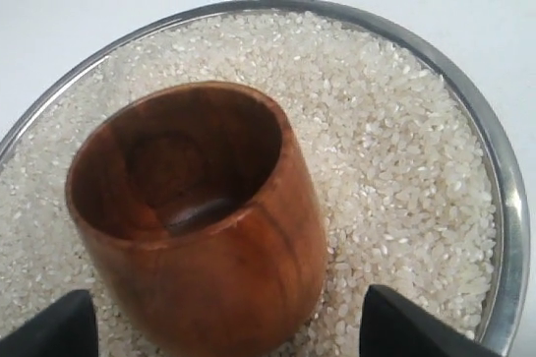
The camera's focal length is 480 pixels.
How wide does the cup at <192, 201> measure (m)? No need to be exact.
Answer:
0.07 meters
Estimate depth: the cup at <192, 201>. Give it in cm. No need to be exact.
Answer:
19 centimeters
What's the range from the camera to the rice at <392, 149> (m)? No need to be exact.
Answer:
0.19 meters
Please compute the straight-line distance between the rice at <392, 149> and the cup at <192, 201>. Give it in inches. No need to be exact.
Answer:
3 inches
